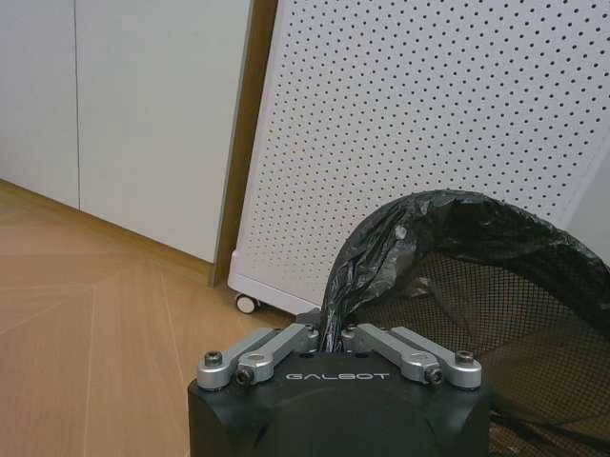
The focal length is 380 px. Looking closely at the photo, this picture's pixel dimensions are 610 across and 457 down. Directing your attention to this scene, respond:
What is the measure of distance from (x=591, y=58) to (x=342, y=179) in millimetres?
384

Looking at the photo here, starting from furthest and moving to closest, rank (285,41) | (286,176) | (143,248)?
(143,248) > (286,176) > (285,41)

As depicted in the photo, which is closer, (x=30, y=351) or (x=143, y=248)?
(x=30, y=351)

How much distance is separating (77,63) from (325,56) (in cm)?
58.2

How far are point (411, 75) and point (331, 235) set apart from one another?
30.2 centimetres

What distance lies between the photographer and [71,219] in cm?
103.9

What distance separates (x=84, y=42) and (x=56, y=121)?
0.690 ft

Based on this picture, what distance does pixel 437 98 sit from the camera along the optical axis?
57.3 centimetres

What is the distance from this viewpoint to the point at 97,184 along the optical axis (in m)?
0.910

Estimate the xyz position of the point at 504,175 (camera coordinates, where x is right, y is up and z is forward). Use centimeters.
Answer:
(30.6, 8.7, 57.5)

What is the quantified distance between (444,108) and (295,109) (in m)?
0.245

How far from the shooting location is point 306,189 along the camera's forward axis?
69.3cm

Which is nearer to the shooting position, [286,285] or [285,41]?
[285,41]

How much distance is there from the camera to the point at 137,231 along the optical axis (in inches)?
35.91

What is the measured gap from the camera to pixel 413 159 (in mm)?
613

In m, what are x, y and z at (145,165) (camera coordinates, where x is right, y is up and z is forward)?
(-0.361, 0.151, 0.842)

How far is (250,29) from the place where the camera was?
2.191ft

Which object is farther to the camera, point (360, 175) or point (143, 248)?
point (143, 248)

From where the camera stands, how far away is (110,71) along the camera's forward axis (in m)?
0.799

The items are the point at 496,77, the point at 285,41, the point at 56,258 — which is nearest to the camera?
the point at 496,77

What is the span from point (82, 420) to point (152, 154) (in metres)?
0.529

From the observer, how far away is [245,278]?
0.803m

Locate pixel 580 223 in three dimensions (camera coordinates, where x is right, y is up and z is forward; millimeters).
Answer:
(438, 14, 593)
